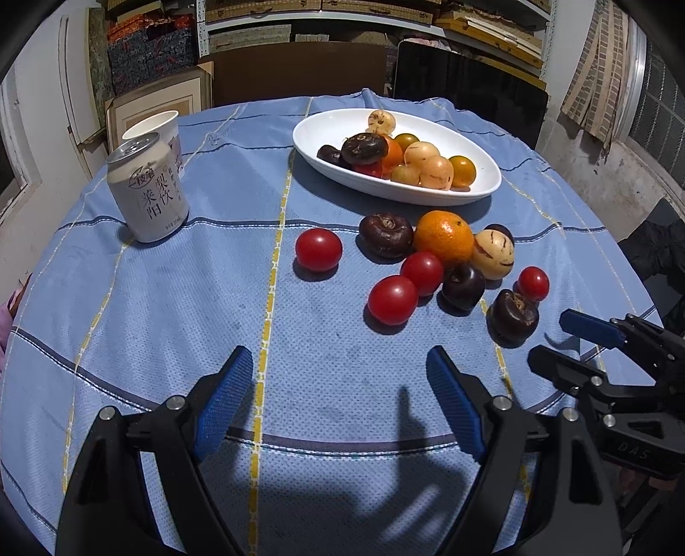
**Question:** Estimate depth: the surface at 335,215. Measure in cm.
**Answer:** ~22.6 centimeters.

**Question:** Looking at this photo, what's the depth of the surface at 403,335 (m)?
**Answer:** ~0.162 meters.

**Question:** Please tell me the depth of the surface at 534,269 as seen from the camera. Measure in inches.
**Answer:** ~6.8 inches.

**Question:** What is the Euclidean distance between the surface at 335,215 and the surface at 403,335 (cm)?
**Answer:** ~12.1 centimeters.

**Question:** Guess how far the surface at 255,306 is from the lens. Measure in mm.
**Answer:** ~168 millimeters.

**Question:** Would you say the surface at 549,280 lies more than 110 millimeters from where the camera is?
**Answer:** Yes.

